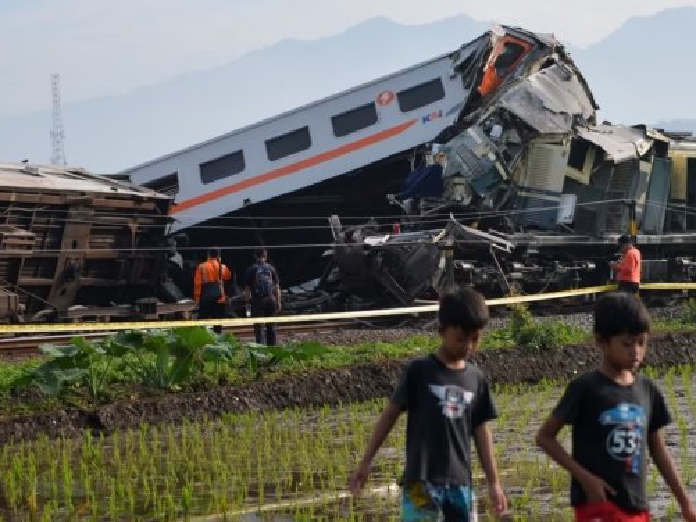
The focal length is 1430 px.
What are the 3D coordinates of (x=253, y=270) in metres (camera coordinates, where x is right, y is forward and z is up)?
(-1.40, 21.37, -0.14)

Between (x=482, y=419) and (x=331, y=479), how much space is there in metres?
4.60

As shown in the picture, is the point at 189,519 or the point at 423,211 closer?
the point at 189,519

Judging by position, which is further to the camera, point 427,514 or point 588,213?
point 588,213

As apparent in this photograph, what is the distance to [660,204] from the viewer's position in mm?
30372

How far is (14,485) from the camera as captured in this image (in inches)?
426

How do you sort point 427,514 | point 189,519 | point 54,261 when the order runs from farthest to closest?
point 54,261 → point 189,519 → point 427,514

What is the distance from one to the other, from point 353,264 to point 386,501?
16077mm

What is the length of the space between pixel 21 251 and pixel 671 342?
32.8 ft

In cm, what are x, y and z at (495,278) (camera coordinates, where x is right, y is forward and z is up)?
(274, 2644, -32)

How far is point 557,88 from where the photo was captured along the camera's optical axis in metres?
29.5

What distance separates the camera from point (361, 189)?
99.6ft

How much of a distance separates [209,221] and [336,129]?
321 centimetres

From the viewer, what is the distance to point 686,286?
24.8 meters

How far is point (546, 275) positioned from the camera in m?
27.8

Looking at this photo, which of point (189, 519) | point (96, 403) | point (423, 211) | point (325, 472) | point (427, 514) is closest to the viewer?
point (427, 514)

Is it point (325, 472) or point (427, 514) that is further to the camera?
point (325, 472)

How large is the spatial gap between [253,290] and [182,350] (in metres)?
5.66

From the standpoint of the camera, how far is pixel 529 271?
27.4m

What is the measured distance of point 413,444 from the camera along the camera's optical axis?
6175 millimetres

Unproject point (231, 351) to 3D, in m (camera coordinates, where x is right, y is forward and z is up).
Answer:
(-1.24, 15.34, -0.97)

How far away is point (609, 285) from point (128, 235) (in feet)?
27.8

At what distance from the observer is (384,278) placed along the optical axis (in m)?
25.7
